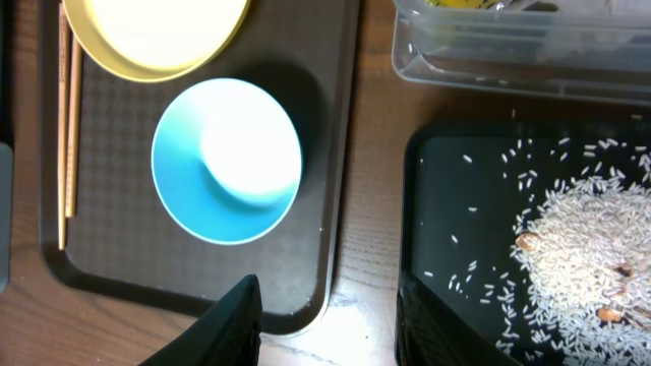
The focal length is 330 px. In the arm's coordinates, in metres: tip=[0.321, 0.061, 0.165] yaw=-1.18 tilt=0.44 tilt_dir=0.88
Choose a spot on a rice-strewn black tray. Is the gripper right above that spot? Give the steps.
Rice-strewn black tray: at (451, 184)
Spot straight below the gripper: (370, 215)
Offset right in the image: about 0.060 m
Offset up in the image: about 0.027 m
Image right, in the arm's axes = (cos(yaw), sin(yaw)) = (cos(-1.18), sin(-1.18)) = (0.381, -0.925)
Image up, in the arm's axes = (-sin(yaw), cos(yaw)) = (0.925, 0.381)
Move = offset right * image right + offset up * image up = 0.060 * (0.381, -0.925) + 0.027 * (0.925, 0.381) = (0.048, -0.045) m
Goal = tip + move = (0.321, 0.061) + (0.048, -0.045) = (0.369, 0.016) m
Distance to move = sqrt(0.048^2 + (-0.045)^2) = 0.066 m
Lined up (within 0.02 m)? 0.066 >= 0.02, so no
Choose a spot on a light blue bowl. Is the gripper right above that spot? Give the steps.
Light blue bowl: at (227, 161)
Spot straight below the gripper: (370, 215)
Offset right in the image: about -0.124 m
Offset up in the image: about 0.043 m
Image right, in the arm's axes = (cos(yaw), sin(yaw)) = (cos(-1.18), sin(-1.18)) = (0.381, -0.925)
Image up, in the arm's axes = (-sin(yaw), cos(yaw)) = (0.925, 0.381)
Move = offset right * image right + offset up * image up = -0.124 * (0.381, -0.925) + 0.043 * (0.925, 0.381) = (-0.007, 0.131) m
Goal = tip + move = (0.321, 0.061) + (-0.007, 0.131) = (0.314, 0.192) m
Distance to move = sqrt((-0.007)^2 + 0.131^2) = 0.131 m
Lined up (within 0.02 m)? 0.131 >= 0.02, so no
